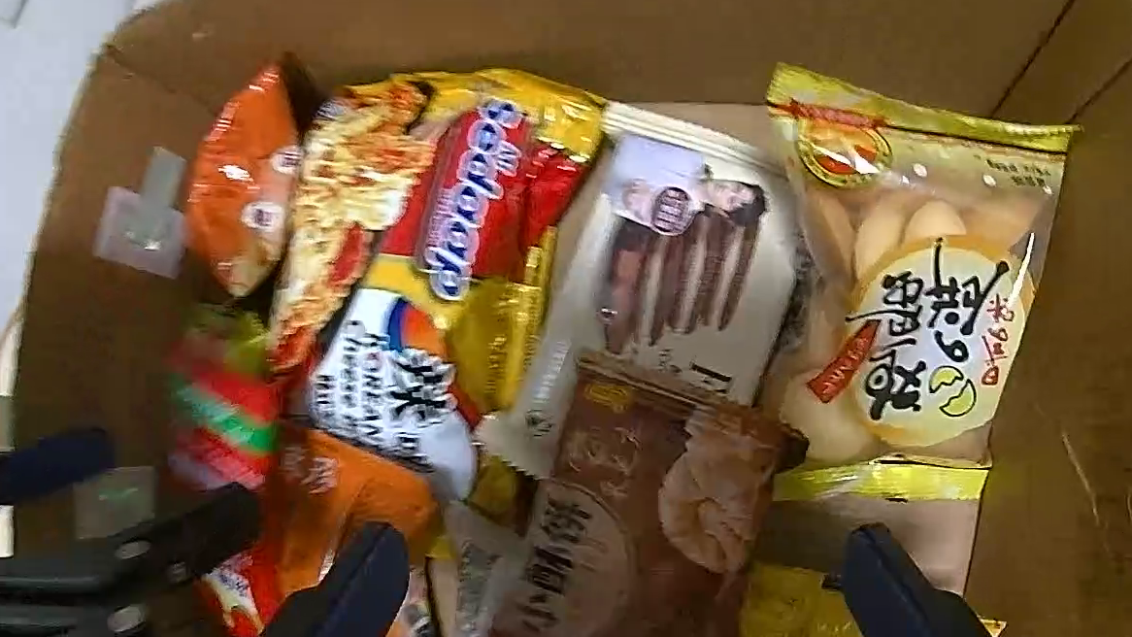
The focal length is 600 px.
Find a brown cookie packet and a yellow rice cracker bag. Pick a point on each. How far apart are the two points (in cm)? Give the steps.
Brown cookie packet: at (637, 531), depth: about 14.5 cm
Yellow rice cracker bag: at (929, 297), depth: about 12.7 cm
Difference across the image: about 8.9 cm
Depth difference = 14.5 - 12.7 = 1.8 cm
Straight-line distance = sqrt(difference across the image^2 + depth difference^2) = sqrt(8.9^2 + 1.8^2) = 9.1 cm
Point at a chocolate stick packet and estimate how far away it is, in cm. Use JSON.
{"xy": [677, 268], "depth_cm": 16.2}
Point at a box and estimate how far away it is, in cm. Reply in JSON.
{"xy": [1113, 385], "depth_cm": 10.6}
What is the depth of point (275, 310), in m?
0.18
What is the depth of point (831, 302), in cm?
14.7
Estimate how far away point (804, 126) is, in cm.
12.0
